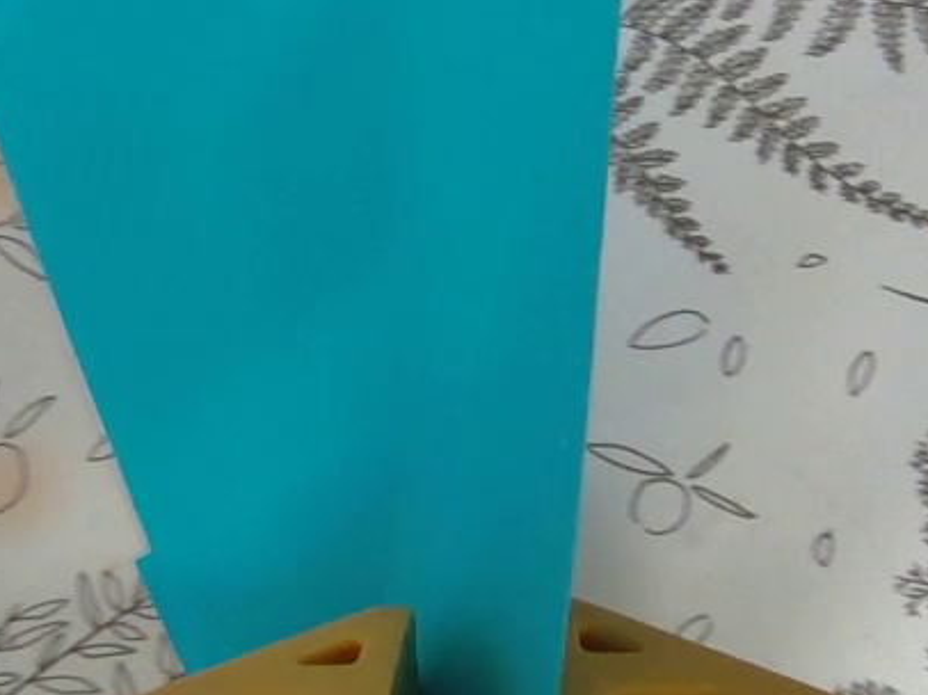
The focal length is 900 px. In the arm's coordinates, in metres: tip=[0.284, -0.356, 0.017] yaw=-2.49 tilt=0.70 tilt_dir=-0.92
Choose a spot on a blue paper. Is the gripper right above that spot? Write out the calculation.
Blue paper: at (286, 14)
Spot straight below the gripper: (470, 646)
Gap right in the picture ≈ -0.022 m
Gap up in the picture ≈ 0.076 m
Picture right, in the arm's axes = (cos(yaw), sin(yaw)) = (cos(-2.49), sin(-2.49)) = (-0.795, -0.606)
Picture up, in the arm's axes = (-sin(yaw), cos(yaw)) = (0.606, -0.795)
Move = gap right × picture right + gap up × picture up = -0.022 × (-0.795, -0.606) + 0.076 × (0.606, -0.795) = (0.064, -0.047) m
Goal = tip + move = (0.284, -0.356) + (0.064, -0.047) = (0.348, -0.403) m
Distance to move = √(0.064² + (-0.047)²) = 0.079 m
Lined up (within 0.02 m)? 0.079 ≥ 0.02, so no
